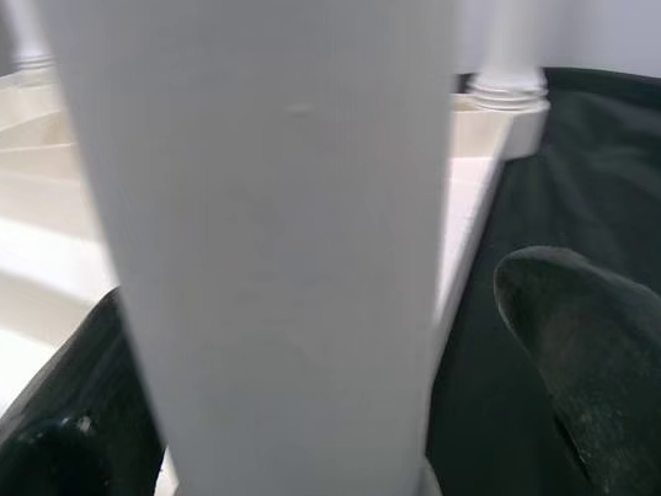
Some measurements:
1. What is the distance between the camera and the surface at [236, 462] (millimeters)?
about 64 mm
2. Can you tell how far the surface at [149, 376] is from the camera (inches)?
about 2.7 in
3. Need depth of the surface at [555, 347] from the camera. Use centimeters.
about 8.2 cm
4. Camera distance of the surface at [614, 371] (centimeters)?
about 6.8 cm
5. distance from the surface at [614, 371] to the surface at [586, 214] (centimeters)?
about 21.5 cm
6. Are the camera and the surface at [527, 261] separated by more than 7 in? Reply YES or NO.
NO
